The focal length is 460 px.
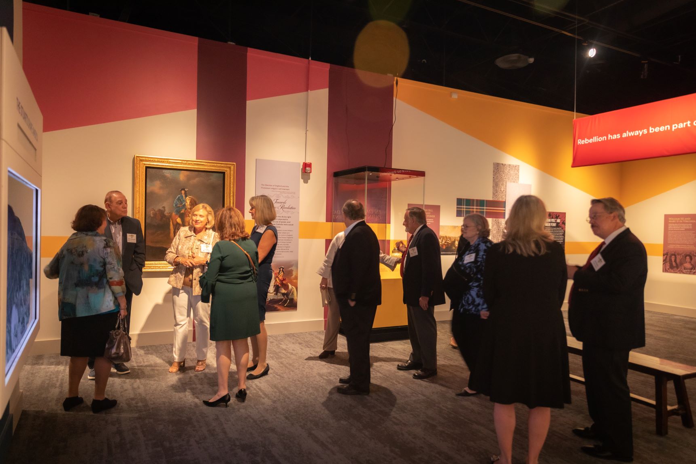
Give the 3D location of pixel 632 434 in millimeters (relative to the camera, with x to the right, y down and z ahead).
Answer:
(1722, 1227, 2763)

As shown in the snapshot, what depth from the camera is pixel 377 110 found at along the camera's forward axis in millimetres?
6689

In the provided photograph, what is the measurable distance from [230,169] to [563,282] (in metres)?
4.20

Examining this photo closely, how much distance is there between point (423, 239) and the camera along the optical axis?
13.4 ft

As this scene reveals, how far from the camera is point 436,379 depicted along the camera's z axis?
13.7ft

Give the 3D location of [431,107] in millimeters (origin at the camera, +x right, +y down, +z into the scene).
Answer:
(1291, -1928, 7119)

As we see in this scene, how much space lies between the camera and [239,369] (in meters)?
3.53

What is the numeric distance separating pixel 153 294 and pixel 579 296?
437 cm

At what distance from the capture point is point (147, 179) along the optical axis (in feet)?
16.9

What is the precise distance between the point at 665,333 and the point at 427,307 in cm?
454

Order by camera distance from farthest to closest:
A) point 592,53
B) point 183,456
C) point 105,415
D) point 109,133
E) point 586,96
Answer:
point 586,96 > point 592,53 > point 109,133 > point 105,415 > point 183,456

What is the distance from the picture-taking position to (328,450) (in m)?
2.76

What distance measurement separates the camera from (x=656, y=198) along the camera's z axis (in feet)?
28.2

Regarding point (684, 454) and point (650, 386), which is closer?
point (684, 454)

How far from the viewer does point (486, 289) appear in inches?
96.2

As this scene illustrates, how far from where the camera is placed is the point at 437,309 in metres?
7.09

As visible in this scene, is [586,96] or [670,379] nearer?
[670,379]

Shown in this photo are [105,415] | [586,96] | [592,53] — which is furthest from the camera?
[586,96]

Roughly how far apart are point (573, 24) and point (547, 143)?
6.78 ft

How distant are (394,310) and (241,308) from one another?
2931 mm

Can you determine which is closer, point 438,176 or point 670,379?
point 670,379

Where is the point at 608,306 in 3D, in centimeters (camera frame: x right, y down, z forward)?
(152, 43, 266)

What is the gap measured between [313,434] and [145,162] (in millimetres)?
3630
